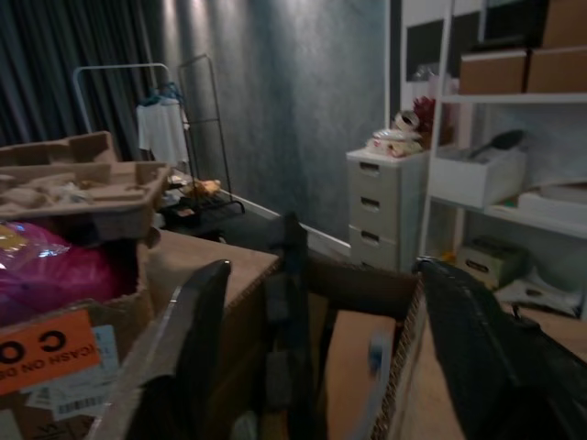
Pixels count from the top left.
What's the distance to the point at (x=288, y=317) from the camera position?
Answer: 28 cm.
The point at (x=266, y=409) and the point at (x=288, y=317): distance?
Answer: 6 cm.
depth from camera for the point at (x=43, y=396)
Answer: 32 cm.
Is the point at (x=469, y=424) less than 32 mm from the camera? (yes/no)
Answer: No.
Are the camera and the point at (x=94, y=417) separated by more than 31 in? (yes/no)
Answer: No.
